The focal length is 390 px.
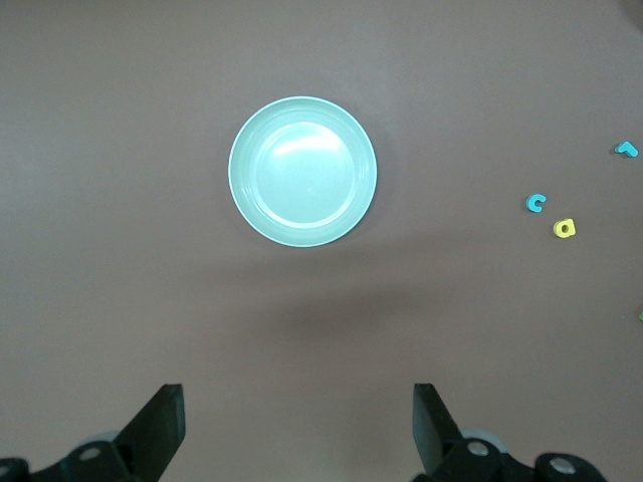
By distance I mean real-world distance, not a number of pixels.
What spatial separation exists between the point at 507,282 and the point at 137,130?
1.868ft

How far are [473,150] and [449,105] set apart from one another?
6.8 cm

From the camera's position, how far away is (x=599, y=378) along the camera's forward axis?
58.4 cm

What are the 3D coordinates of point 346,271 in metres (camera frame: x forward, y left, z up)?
(0.567, -0.031, -0.038)

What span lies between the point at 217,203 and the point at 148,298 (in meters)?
0.183

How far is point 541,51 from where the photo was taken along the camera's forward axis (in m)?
0.502

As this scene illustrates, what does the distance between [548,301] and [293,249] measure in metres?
0.378

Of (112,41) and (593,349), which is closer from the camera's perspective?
(112,41)

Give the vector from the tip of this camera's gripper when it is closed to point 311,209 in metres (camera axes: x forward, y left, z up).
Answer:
(0.381, 0.007, 0.113)

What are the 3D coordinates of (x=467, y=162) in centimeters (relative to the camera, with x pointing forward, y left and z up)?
(53.2, -19.6, 11.4)

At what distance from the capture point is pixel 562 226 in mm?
541

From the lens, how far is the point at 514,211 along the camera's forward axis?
542 millimetres

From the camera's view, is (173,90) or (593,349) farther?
(593,349)

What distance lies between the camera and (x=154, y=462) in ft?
0.407

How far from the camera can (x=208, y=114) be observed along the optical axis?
1.746 ft

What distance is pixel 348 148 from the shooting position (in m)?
0.526

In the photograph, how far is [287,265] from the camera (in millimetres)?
568

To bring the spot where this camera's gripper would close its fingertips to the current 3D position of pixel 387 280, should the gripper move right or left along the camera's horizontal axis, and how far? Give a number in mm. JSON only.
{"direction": "right", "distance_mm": 101}

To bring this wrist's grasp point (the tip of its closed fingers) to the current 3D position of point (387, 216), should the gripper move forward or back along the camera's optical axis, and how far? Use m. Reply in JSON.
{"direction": "forward", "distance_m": 0.386}

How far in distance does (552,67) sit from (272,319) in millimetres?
516

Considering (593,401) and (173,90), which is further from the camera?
(593,401)

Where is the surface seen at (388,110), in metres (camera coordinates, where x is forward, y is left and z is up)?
(0.523, -0.086, 0.181)

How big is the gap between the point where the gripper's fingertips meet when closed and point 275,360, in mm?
450

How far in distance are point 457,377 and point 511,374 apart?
0.082 meters

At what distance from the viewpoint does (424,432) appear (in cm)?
13.5
